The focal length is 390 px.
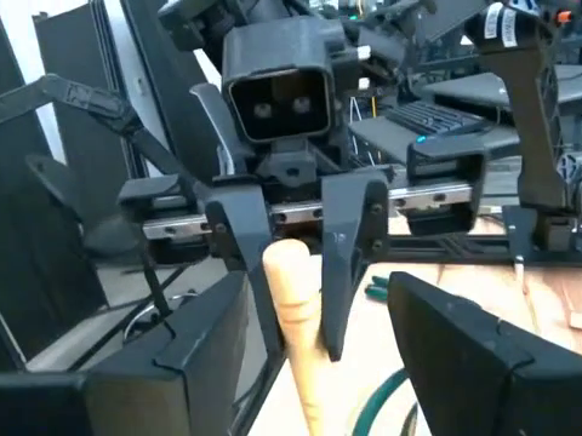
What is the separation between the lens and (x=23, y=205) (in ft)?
6.742

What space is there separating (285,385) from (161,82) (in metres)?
2.563

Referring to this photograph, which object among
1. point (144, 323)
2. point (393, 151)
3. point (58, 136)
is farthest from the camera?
point (58, 136)

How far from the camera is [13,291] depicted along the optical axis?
6.625ft

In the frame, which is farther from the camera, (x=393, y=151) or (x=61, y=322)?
(x=61, y=322)

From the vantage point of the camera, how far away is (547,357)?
0.061 m

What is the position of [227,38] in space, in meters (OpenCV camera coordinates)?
(-0.031, -0.089, 0.193)

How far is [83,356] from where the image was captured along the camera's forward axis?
2.033 metres

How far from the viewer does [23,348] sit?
2065mm

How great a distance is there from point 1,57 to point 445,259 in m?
2.350

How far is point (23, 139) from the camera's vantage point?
6.765ft

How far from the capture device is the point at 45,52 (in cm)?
260.7

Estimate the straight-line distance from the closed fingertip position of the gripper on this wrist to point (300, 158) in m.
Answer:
0.105

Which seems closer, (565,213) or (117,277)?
(565,213)

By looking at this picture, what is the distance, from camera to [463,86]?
138.3 centimetres

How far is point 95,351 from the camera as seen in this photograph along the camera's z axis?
2051 millimetres

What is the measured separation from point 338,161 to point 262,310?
9.5 cm

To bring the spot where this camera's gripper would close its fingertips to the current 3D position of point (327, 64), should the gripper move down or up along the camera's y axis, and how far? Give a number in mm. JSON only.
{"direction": "up", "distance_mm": 86}

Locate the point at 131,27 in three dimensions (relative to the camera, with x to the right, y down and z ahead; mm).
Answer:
(-1020, -1221, 2491)

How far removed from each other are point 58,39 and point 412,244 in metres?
2.840

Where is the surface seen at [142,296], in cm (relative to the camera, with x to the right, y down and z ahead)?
(-94.3, 49.6, 248.2)

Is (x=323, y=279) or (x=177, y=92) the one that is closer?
(x=323, y=279)

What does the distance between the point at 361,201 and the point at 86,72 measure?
291.8cm

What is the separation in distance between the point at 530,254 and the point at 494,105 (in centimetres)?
66.5

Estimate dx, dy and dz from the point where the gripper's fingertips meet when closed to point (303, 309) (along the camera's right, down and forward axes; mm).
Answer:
(-5, 15, 35)

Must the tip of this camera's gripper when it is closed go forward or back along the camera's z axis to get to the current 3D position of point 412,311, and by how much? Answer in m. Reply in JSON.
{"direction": "back", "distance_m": 0.019}

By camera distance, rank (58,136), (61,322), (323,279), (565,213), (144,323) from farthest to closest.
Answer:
(58,136) → (61,322) → (144,323) → (565,213) → (323,279)
